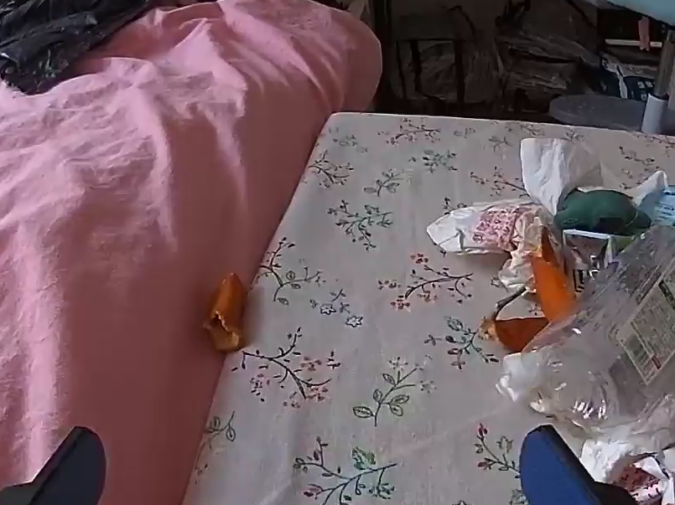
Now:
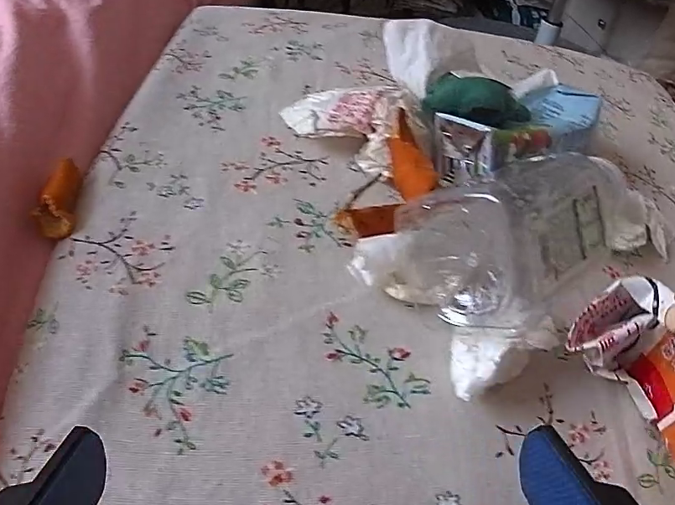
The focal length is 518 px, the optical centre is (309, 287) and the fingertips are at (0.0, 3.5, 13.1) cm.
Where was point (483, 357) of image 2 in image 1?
[610, 463]
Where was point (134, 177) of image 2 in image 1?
[296, 294]
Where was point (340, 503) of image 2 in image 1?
out of view
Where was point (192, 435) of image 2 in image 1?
out of view
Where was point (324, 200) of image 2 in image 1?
[471, 317]
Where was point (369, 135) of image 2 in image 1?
[511, 252]
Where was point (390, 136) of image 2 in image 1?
[531, 254]
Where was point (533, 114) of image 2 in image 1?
[651, 219]
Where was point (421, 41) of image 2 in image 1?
[555, 161]
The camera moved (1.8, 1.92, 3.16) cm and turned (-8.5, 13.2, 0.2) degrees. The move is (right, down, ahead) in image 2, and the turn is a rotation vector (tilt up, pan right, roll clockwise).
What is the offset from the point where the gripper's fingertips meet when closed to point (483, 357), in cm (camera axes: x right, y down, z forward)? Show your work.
In image 1: (610, 463)
Lens distortion: too large to triangulate
Depth ≈ 19.5 cm
Right of the camera ≈ 6.9 cm
Down from the camera ≈ 2.8 cm
From the fingertips = (right, down, depth) − fingertips = (6.9, 2.8, 19.5) − (0.0, 3.5, 13.1) = (6.9, -0.7, 6.4) cm
Would closing now pinch that exact spot? no
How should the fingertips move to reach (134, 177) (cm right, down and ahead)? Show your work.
In image 1: (296, 294)
Lens distortion: too large to triangulate
Depth ≈ 27.5 cm
Right of the camera ≈ -9.8 cm
Down from the camera ≈ -6.2 cm
From the fingertips = (right, down, depth) − fingertips = (-9.8, -6.2, 27.5) − (0.0, 3.5, 13.1) = (-9.8, -9.7, 14.4) cm
Would closing now pinch that exact spot? no
